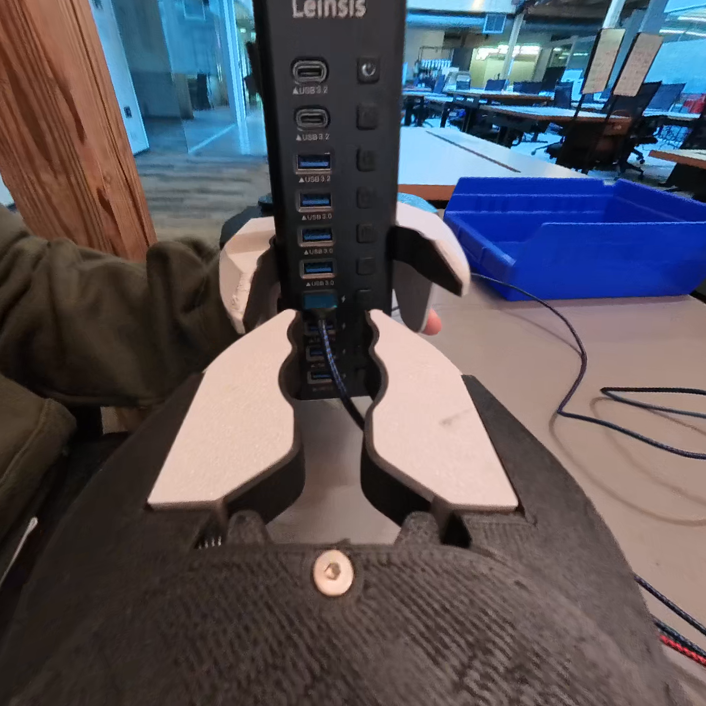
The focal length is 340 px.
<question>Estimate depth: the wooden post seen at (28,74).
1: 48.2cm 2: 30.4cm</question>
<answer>1</answer>
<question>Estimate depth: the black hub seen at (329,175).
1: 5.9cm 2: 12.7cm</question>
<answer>2</answer>
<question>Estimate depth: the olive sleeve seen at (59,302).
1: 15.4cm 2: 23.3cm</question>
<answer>2</answer>
